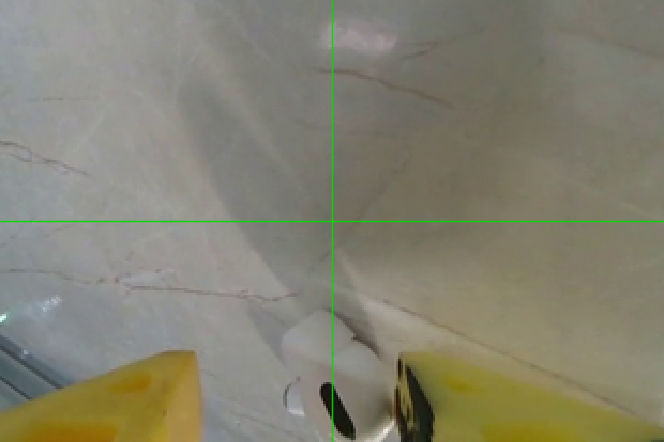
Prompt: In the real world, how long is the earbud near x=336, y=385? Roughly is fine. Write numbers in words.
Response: Two centimetres.

